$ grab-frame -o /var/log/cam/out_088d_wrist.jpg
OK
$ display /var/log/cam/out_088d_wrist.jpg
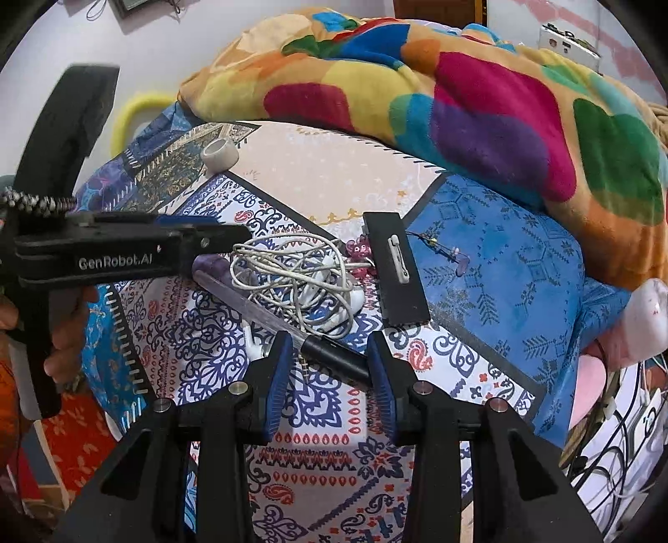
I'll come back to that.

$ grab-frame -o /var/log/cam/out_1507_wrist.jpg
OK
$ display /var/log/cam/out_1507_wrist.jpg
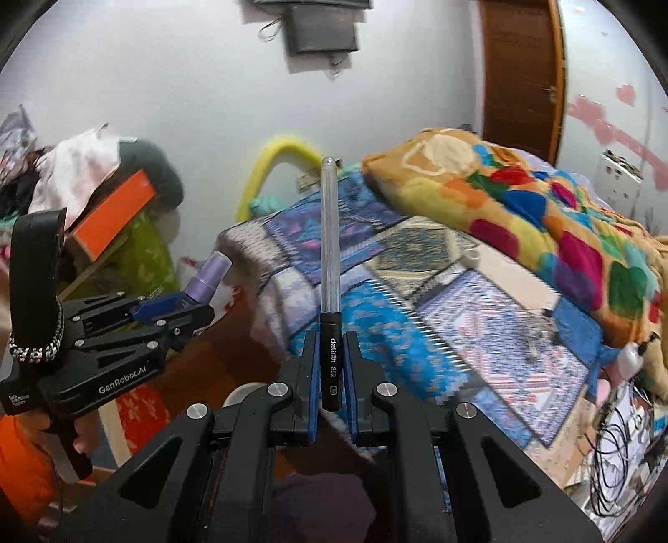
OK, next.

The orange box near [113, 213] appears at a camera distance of 46.1 cm.
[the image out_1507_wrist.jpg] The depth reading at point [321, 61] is 99.9 cm.
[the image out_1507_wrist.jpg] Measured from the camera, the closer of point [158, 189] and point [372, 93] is point [158, 189].
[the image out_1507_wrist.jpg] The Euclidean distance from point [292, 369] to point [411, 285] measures 39.8 cm.
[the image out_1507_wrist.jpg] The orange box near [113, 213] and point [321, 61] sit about 122.0 cm from each other.
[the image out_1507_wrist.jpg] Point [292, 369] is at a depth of 8.9 cm.
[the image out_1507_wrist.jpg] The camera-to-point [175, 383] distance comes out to 84.1 cm.
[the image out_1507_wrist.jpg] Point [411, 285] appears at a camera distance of 45.0 cm.
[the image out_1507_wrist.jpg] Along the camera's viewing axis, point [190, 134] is 87.1 cm out.
